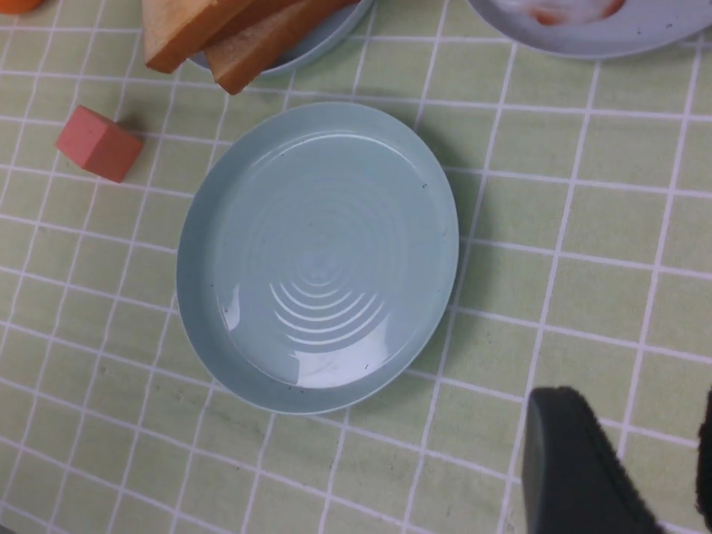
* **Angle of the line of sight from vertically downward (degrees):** 28
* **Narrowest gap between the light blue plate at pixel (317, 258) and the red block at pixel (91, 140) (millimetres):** 77
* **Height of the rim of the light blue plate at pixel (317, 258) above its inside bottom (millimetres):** 16
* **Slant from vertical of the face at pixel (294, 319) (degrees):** 90
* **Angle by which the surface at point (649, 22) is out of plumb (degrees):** 89
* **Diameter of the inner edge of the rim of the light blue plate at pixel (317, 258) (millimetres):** 175
